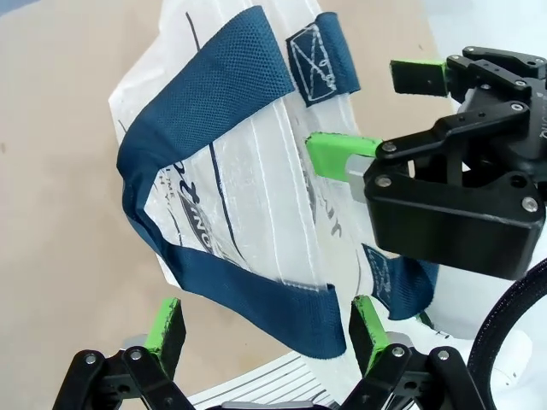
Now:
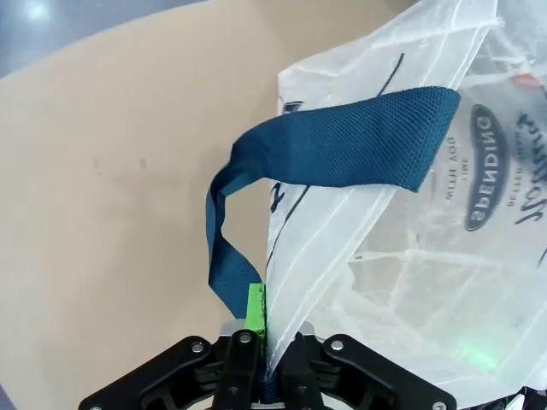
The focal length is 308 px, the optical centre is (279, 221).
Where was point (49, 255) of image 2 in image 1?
out of view
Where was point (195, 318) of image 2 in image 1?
[49, 307]
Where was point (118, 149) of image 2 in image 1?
out of view
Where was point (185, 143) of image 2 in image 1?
[36, 137]
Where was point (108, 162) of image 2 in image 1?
out of view
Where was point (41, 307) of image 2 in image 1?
out of view
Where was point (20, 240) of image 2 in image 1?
out of view
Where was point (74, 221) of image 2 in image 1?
out of view
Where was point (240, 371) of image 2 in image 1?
on the gripper
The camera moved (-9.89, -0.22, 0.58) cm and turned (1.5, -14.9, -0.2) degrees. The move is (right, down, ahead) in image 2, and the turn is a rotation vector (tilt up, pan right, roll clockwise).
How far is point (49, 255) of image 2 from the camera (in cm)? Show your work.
In image 1: out of view, so can't triangulate
Estimated depth ≈ 31.3 cm
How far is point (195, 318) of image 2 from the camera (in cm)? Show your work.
In image 1: (49, 307)
Lens distortion: too large to triangulate
Estimated depth ≈ 35.6 cm
